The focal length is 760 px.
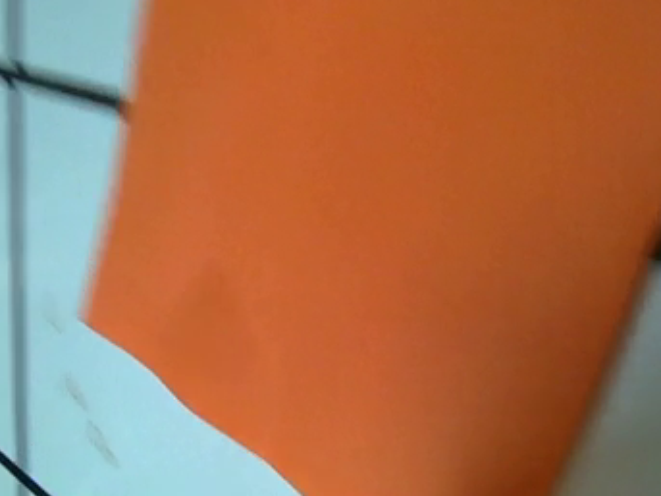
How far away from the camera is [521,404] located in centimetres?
9.2

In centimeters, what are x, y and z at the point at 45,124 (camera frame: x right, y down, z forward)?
(-5.9, -2.5, 16.4)

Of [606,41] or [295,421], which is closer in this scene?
[606,41]

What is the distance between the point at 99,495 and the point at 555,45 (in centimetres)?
13.7

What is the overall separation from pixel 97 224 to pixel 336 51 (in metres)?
0.071

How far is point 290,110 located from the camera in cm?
11.4

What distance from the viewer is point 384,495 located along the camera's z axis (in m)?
0.109

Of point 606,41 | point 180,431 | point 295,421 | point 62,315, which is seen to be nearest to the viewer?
point 606,41

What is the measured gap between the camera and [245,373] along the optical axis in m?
0.128

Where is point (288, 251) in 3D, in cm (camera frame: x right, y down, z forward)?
(-0.6, 0.1, 11.8)

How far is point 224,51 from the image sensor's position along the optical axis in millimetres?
123

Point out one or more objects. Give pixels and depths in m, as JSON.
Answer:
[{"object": "paper", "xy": [428, 188], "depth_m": 0.099}]

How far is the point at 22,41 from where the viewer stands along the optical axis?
16.7 centimetres

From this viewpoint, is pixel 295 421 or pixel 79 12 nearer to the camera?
pixel 295 421

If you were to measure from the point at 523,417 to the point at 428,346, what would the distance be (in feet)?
0.053

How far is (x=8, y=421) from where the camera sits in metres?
0.196

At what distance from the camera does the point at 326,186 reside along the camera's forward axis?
11.1cm
